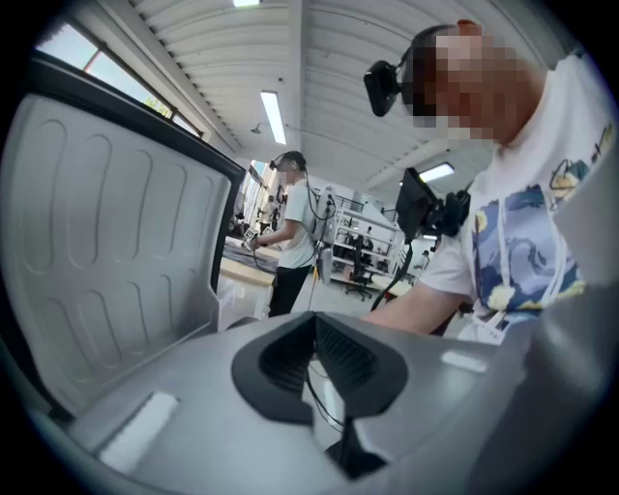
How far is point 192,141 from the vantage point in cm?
14.8

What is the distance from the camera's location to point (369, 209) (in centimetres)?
371.7

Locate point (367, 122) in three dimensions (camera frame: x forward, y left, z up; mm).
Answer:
(1612, -790, 1673)

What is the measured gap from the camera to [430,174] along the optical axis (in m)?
1.682

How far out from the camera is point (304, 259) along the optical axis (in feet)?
3.313

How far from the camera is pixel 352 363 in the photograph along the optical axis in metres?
0.066

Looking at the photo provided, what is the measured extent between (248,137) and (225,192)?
12.080ft

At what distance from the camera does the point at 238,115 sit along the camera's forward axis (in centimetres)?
200.1

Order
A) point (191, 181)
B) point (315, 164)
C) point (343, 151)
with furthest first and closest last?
point (315, 164) → point (343, 151) → point (191, 181)

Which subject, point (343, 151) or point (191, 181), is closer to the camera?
point (191, 181)

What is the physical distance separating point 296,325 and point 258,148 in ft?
13.784

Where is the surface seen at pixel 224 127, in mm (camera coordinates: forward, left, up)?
(2382, 1838, 2485)

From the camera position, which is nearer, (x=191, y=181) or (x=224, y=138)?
(x=191, y=181)

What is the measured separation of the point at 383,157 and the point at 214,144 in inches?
134.65

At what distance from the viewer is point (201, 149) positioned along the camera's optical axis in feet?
0.548

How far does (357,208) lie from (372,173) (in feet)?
3.520

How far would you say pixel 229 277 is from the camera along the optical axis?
80.9 centimetres

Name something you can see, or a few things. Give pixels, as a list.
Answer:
- door (105,252)
